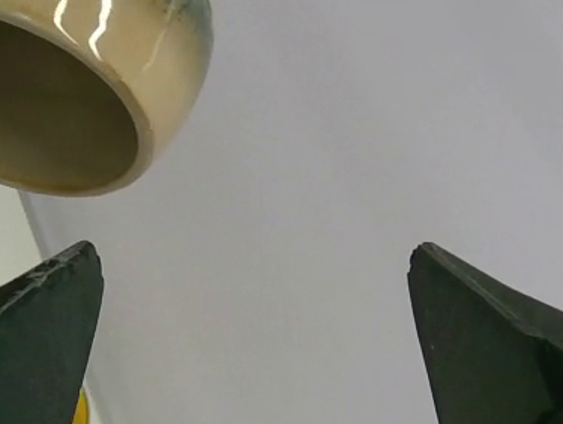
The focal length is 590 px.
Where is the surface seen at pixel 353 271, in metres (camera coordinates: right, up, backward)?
(0.069, -0.057, -0.570)

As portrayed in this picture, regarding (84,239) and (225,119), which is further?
(84,239)

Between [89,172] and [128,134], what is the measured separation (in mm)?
19

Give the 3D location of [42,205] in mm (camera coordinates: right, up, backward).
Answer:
(-292, 8, -703)

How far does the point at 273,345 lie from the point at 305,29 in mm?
323

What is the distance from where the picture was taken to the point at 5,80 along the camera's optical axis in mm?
195

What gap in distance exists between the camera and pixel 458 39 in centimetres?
54.5

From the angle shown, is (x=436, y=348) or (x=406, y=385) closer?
(x=436, y=348)

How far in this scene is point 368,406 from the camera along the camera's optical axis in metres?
0.560

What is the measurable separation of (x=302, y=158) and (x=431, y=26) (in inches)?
6.98

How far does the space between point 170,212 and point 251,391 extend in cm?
20.7

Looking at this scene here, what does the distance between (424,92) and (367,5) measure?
4.21 inches

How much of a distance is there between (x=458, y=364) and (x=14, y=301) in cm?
8.4

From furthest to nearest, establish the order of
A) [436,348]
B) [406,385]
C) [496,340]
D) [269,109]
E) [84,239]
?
[84,239]
[269,109]
[406,385]
[436,348]
[496,340]

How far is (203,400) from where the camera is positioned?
62.0cm

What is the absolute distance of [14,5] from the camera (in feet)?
0.444

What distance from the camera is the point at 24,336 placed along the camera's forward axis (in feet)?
0.331

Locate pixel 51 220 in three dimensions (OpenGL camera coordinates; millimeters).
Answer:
(-279, -10, -699)

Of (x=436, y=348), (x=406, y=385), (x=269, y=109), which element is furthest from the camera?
(x=269, y=109)

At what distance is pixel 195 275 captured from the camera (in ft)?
2.061

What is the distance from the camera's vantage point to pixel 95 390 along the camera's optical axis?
652mm

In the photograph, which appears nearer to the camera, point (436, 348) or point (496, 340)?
point (496, 340)

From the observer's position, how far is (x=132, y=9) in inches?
5.90
